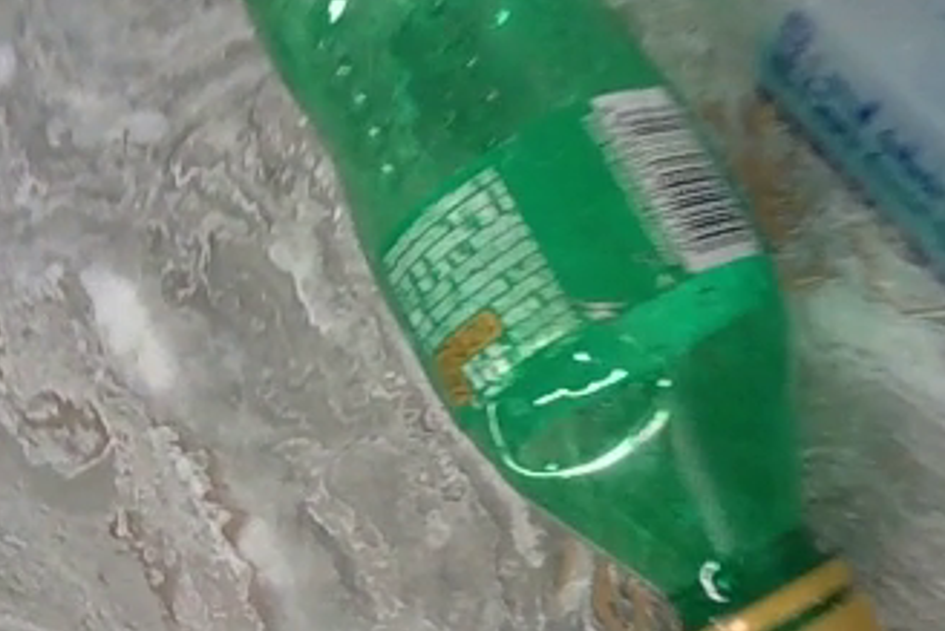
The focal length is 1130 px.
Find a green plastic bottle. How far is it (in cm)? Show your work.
Location: (540, 237)
Endpoints: (416, 352), (730, 182)
Size in pixels = √((730 - 416)² + (352 - 182)²) = 357 px
Actual size ≈ 5.5 cm
Distance = focal length × actual size / size in pixels = 1130 × 5.5 / 357 = 17.4 cm
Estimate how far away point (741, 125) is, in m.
0.222
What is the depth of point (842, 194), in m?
0.217
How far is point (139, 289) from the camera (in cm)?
23.8
